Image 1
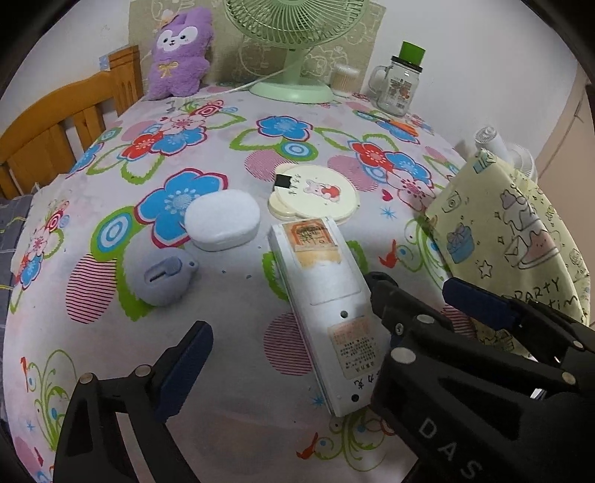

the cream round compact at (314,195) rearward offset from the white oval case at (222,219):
3.7 centimetres
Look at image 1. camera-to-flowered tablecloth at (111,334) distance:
10.3 centimetres
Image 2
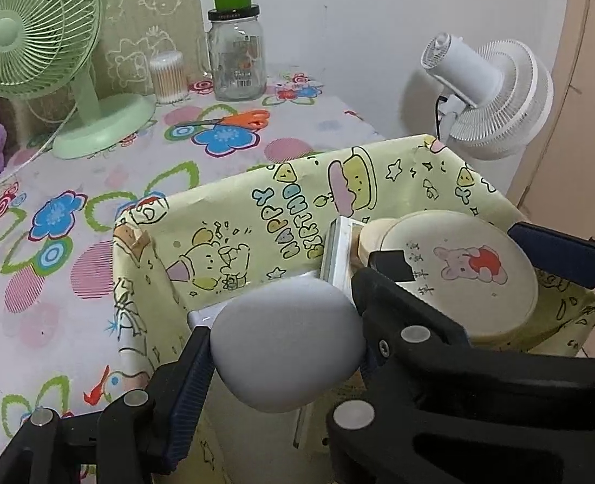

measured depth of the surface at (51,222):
29.0 centimetres
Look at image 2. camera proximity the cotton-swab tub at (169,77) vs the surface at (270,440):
the surface at (270,440)
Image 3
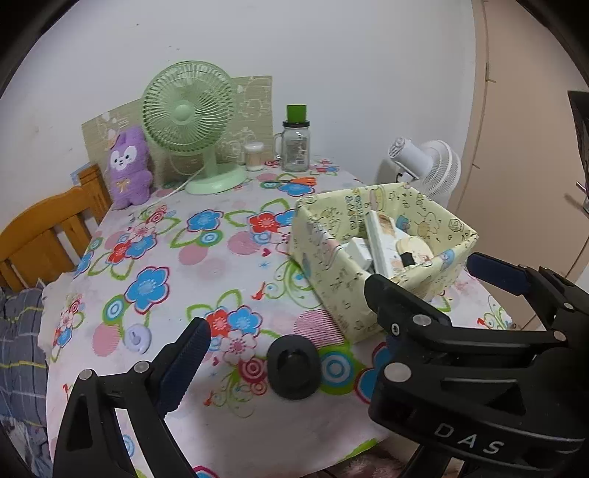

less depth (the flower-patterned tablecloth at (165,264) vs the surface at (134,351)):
the surface at (134,351)
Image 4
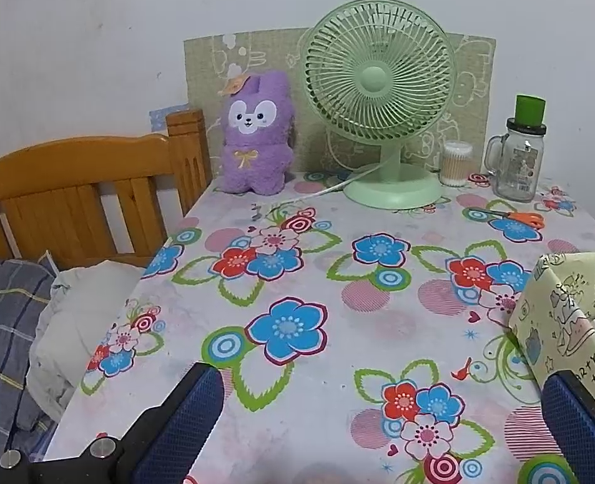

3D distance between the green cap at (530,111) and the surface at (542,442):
51.7 centimetres
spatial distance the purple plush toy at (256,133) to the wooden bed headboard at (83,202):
49.2 centimetres
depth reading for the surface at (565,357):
22.7 centimetres
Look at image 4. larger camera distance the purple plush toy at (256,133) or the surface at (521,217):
the purple plush toy at (256,133)
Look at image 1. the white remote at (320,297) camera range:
12.1 centimetres
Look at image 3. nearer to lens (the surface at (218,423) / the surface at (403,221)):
the surface at (218,423)
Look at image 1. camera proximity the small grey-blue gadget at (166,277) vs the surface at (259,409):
the surface at (259,409)
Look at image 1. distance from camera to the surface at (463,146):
63.0 centimetres
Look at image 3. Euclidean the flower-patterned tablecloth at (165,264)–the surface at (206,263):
7.5 centimetres
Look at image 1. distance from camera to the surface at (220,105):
29.6 centimetres
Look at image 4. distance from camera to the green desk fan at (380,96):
47.5 centimetres
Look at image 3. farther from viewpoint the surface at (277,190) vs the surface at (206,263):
the surface at (277,190)
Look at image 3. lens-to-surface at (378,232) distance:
27.4 centimetres
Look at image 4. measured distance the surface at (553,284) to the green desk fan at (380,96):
33.1 centimetres
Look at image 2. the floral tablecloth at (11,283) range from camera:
23.4 centimetres
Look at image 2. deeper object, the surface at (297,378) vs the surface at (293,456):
the surface at (293,456)
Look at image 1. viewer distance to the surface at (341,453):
9.1 centimetres
